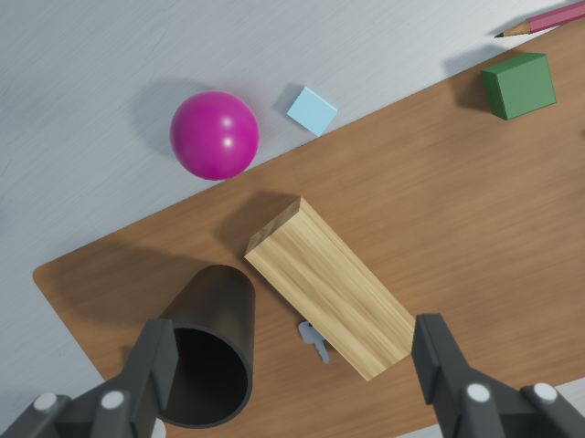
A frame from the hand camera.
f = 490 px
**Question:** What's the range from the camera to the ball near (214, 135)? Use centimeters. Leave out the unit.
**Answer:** 28.6

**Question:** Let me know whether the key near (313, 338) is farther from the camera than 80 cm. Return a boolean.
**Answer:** false

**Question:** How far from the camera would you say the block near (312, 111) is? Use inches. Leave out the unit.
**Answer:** 12.6

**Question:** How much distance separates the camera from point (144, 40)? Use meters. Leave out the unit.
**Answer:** 0.324

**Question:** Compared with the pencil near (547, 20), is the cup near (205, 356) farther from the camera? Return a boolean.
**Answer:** true

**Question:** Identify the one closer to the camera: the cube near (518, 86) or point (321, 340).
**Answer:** cube near (518, 86)

